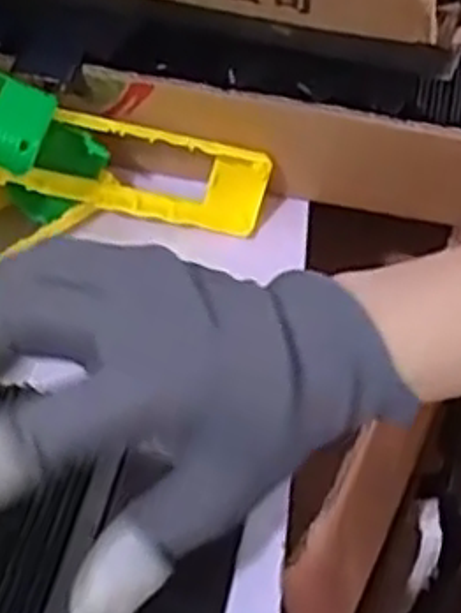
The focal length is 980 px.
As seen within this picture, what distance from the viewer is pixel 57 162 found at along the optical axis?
0.46m

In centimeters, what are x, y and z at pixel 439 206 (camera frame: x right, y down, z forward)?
(10.0, -4.8, 46.9)

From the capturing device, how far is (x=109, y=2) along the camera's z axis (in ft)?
1.44

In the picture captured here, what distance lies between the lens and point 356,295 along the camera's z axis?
34.3 cm

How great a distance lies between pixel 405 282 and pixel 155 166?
0.617 feet

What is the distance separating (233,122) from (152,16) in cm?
6.1

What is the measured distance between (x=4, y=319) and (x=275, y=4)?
0.21m

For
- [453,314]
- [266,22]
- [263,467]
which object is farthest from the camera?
[266,22]

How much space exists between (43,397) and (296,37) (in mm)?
227

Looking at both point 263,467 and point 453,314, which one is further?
point 453,314

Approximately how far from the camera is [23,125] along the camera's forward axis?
1.342ft

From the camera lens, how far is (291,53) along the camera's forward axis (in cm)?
44.2

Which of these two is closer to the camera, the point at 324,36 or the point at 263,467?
the point at 263,467

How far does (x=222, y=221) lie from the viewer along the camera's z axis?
0.47 meters

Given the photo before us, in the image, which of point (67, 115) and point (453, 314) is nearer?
point (453, 314)

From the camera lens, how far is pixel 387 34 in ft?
1.34

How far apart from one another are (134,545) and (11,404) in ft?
0.21

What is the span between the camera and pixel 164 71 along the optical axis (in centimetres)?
45.4

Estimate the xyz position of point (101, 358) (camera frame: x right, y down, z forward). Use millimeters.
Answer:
(-37, 14, 283)

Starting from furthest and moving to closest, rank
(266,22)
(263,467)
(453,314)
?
1. (266,22)
2. (453,314)
3. (263,467)

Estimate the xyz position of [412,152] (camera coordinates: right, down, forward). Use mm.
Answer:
(83, -70, 443)

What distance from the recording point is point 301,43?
432mm

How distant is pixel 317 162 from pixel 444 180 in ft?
0.19
